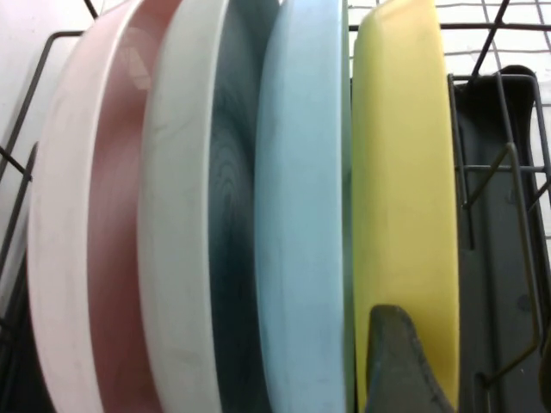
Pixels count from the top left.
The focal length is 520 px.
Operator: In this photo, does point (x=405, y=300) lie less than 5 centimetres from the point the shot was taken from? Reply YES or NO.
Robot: NO
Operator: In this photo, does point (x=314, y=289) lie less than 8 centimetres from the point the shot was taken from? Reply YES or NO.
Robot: NO
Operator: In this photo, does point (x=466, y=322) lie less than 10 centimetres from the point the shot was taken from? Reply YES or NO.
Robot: NO
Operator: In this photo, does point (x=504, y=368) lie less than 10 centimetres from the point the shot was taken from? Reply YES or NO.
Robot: NO
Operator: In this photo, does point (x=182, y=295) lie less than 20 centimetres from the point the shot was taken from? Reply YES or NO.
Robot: YES
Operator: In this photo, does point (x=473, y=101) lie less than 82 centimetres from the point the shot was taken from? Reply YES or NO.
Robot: YES
